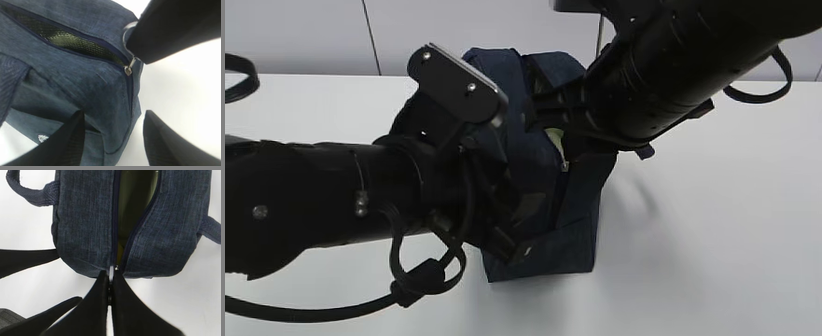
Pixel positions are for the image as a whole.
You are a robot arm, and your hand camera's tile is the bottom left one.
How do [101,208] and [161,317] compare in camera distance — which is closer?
[101,208]

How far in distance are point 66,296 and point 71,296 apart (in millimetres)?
10

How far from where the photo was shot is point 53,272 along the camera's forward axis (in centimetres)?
34.2

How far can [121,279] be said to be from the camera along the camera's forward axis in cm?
10.1

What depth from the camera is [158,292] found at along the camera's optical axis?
29.7cm

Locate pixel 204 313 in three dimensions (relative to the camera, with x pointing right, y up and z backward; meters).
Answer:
(0.152, -0.110, -0.279)

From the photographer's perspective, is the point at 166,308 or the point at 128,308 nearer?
the point at 128,308

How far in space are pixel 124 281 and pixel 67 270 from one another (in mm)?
256

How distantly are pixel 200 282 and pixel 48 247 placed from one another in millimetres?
292

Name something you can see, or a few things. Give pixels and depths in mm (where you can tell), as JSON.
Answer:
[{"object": "loop handle", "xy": [32, 192], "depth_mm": 146}, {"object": "zipper", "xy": [114, 222]}]

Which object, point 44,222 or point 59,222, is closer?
point 59,222

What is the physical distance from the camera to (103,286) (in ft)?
0.30

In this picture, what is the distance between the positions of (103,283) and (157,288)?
225 mm

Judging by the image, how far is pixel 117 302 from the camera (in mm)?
80

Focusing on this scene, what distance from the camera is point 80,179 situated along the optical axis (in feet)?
0.45

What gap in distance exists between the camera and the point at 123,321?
0.06m

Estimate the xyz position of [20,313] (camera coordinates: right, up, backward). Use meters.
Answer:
(-0.186, -0.136, -0.351)

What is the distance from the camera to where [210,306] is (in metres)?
0.28
